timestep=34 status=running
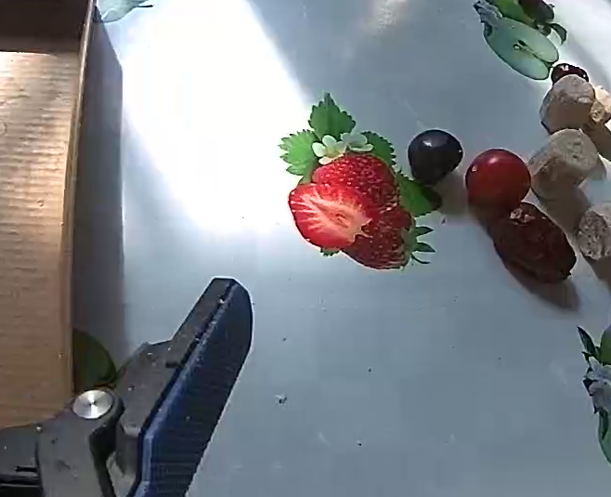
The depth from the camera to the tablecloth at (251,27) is 0.30 m.
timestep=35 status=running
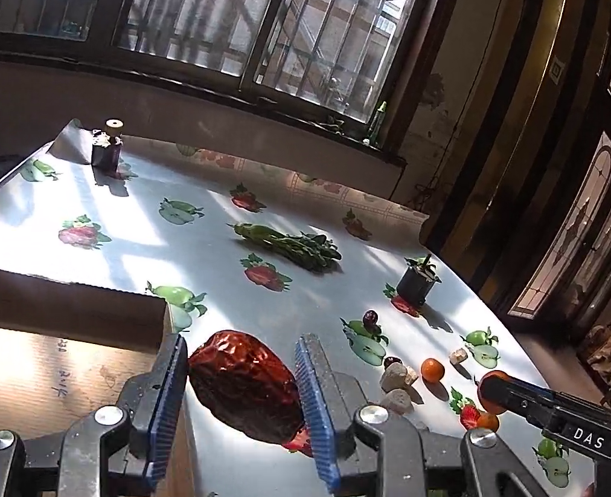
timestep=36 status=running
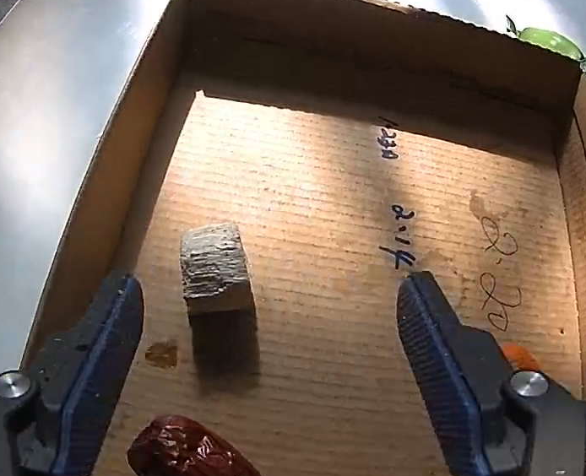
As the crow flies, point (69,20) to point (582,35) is 0.32 m.
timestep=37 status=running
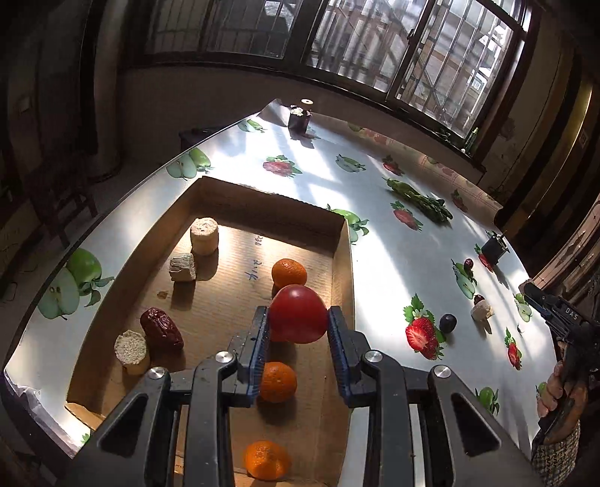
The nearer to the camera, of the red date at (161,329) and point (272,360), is the red date at (161,329).
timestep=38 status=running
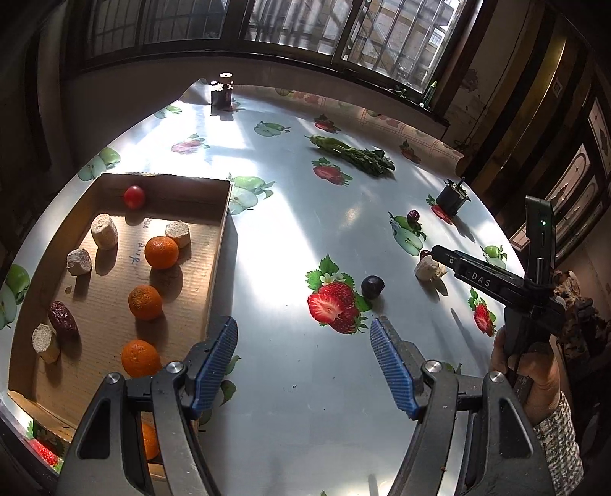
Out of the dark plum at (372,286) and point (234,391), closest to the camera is point (234,391).
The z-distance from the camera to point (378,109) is 1.08 m.
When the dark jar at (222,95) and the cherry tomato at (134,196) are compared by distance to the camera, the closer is the cherry tomato.
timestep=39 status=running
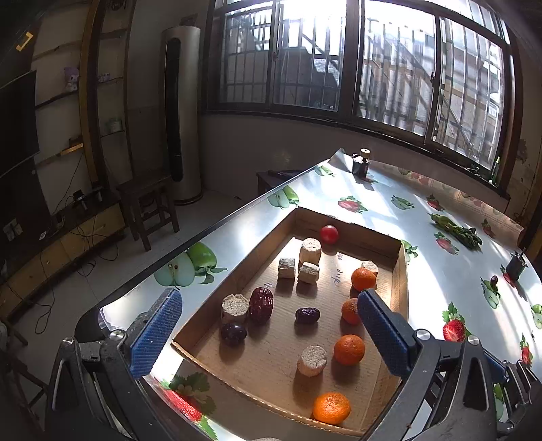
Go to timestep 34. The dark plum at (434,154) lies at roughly 0.26 m from the camera.
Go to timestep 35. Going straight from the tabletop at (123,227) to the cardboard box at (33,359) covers 0.28 m.
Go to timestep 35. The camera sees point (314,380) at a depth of 0.09 m.
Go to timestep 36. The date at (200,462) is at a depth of 0.13 m.
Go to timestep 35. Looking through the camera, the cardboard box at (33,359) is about 0.25 m away.
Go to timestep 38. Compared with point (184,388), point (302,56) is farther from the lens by 0.88 m.
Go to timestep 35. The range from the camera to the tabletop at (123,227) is 0.49 m.
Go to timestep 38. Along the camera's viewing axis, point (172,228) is 0.22 m out.
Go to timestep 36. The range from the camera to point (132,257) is 0.18 m.
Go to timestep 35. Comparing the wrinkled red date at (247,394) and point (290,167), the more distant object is point (290,167).
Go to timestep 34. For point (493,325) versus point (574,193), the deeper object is point (574,193).
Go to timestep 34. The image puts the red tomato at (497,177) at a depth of 0.26 m.
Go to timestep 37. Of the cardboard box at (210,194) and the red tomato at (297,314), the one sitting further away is the cardboard box.
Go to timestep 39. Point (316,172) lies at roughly 0.60 m from the camera.
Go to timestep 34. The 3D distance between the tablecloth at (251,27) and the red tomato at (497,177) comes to 0.15 m.
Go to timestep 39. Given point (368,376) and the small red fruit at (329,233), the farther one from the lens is the small red fruit at (329,233).
